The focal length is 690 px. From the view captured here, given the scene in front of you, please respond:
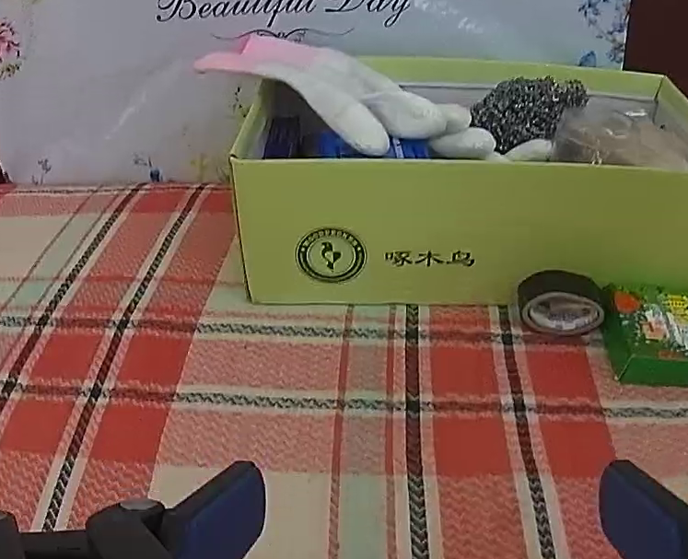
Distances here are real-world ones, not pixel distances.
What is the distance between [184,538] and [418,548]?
163 mm

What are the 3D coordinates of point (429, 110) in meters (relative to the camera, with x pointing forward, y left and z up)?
(0.345, -0.043, 0.088)

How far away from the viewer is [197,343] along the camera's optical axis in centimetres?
34.4

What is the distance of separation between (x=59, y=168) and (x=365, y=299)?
0.30 meters

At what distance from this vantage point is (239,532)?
0.400 ft

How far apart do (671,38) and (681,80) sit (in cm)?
3.4

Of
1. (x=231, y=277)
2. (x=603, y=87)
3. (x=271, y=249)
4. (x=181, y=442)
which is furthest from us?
(x=603, y=87)

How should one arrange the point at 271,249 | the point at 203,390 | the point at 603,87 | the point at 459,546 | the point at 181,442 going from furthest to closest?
1. the point at 603,87
2. the point at 271,249
3. the point at 203,390
4. the point at 181,442
5. the point at 459,546

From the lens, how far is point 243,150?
1.090ft

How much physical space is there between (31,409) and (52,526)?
72mm

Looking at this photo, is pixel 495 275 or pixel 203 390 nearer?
pixel 203 390

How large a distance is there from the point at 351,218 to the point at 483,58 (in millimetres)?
187

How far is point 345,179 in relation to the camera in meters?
0.32

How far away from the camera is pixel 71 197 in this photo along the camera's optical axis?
1.563 feet

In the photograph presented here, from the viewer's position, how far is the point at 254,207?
1.087 ft

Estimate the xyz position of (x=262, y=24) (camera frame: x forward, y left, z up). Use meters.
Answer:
(0.441, 0.059, 0.173)

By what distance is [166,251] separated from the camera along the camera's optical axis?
408 mm

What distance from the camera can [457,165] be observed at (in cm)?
31.4

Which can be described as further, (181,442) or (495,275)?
(495,275)

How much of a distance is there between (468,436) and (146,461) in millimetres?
141

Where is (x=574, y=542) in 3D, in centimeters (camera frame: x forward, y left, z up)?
(24.3, -8.8, -10.3)

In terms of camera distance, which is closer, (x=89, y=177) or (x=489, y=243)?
(x=489, y=243)

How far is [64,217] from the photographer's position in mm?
453
